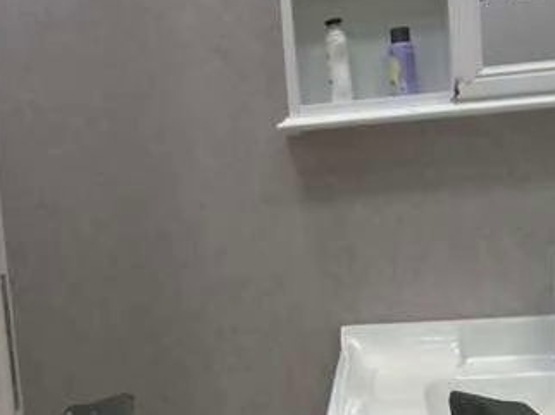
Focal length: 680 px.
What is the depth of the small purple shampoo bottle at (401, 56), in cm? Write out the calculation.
Real span ≈ 11.7 cm
Opposite edges: (397, 27), (406, 94)
Span in the image = sqrt((406 - 397)^2 + (94 - 27)^2) = 68 px
Distance from the camera = focal length * real span / span in the image = 680 * 11.7 / 68 = 117.0 cm
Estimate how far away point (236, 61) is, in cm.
127.5
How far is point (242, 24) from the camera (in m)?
1.27
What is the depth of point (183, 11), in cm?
128.2
